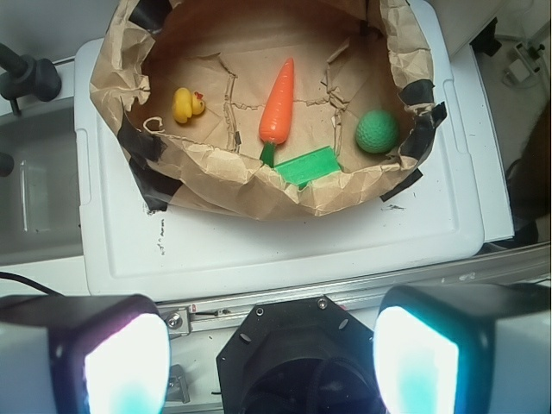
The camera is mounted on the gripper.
- Say the depth of point (x=76, y=216). Give it in inches.
= 12.1
- I need to know which is nearer the camera, point (x=51, y=87) or point (x=181, y=164).
= point (x=181, y=164)
- please estimate depth for point (x=96, y=243)
Give it in inches.
= 11.8
- what is distance between point (x=51, y=87) and point (x=181, y=164)
Give it in inches.
= 10.3
- In this picture, how far from the camera is point (x=49, y=151) in inches?
= 12.4
- how far away is point (x=321, y=276) from the camera in this shot
Give it in inches.
= 11.1
